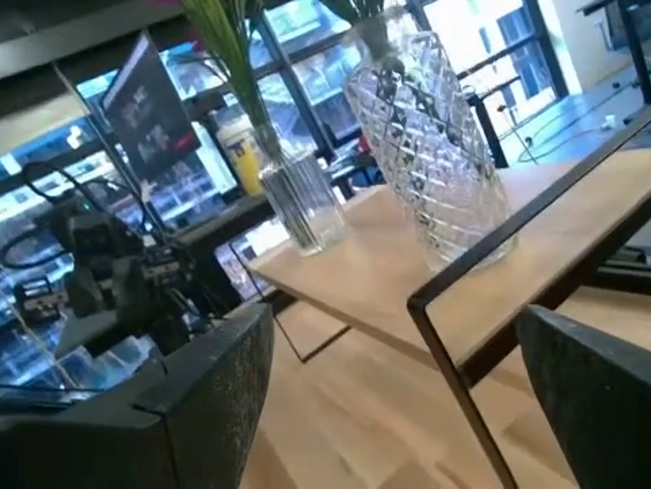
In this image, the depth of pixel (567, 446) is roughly 0.08 metres.
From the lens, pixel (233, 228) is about 1.30 metres away.
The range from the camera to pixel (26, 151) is 3.17 metres.
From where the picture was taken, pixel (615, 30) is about 3.19 metres away.
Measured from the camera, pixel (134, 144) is 1.51 metres away.
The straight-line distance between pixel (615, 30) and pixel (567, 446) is 4.16 metres.
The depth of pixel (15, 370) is 3.42 metres.
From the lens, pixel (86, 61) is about 3.21 metres away.
